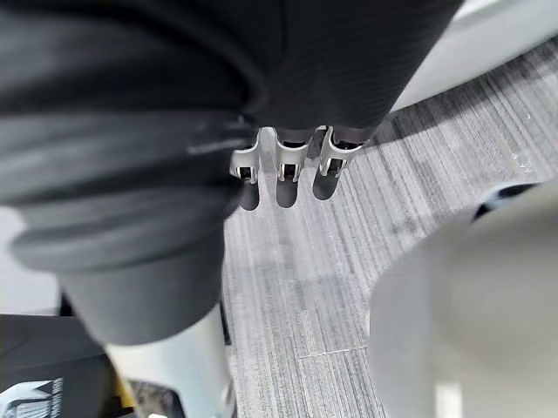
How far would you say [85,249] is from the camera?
4.9 centimetres

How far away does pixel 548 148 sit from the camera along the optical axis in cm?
45.3

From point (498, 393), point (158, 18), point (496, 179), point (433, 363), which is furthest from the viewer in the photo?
point (496, 179)

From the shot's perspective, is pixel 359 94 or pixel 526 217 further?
pixel 526 217

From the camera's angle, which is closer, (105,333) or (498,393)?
(105,333)

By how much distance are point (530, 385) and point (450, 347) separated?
46 millimetres

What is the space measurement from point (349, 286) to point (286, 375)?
8.90 inches

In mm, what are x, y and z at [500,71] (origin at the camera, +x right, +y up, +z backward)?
(457, 298, -515)

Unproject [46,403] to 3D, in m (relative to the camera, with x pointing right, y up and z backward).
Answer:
(-0.396, -0.323, -0.451)

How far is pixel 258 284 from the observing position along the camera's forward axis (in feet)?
2.02

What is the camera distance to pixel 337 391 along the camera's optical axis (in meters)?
0.50

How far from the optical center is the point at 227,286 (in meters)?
0.65

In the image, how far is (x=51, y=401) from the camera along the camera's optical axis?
459mm

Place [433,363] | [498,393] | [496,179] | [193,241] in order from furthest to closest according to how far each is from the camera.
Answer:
1. [496,179]
2. [433,363]
3. [498,393]
4. [193,241]

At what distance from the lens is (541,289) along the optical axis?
0.441 feet

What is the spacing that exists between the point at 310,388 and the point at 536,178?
1.852 feet

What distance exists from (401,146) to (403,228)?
0.18m

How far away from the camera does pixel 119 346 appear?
6.2 cm

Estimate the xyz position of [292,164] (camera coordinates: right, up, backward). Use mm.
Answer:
(11, 29, -136)

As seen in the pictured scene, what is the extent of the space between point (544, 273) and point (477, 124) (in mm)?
503

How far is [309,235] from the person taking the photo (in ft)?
1.96

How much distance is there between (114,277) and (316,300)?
0.54 m

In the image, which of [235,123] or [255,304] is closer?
[235,123]
